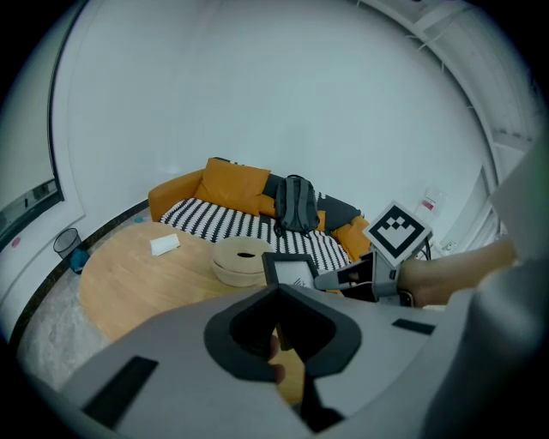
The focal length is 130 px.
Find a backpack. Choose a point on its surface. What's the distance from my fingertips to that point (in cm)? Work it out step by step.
Where the fingertips would meet: at (284, 279), depth ≈ 11.0 cm
Backpack: at (294, 201), depth ≈ 99.8 cm
Forward = object depth - fingertip depth = 99.8 - 11.0 = 88.8 cm
Right of the fingertips ≈ 14.5 cm
Down from the fingertips ≈ -19.8 cm
Distance = sqrt(forward^2 + right^2 + down^2) = sqrt(88.8^2 + 14.5^2 + (-19.8)^2) = 92.1 cm
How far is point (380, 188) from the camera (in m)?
1.071
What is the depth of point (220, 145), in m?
1.027
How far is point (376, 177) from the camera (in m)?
1.034
